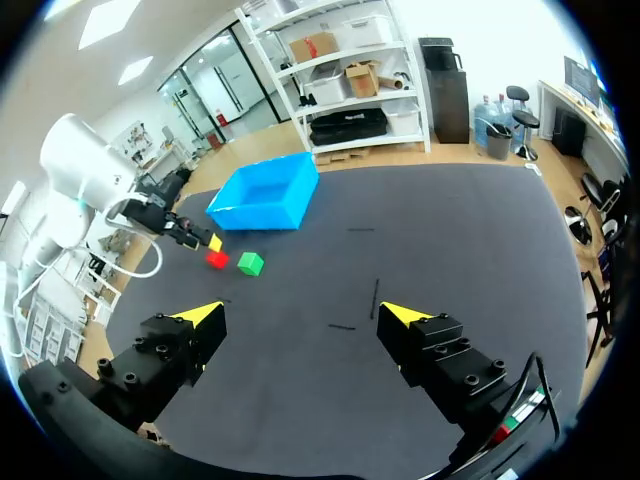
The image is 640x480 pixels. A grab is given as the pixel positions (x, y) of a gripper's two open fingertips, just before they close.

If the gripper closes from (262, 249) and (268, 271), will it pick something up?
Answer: No

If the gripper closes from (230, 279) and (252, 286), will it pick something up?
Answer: No

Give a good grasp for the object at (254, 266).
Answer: [[253, 278], [264, 257]]

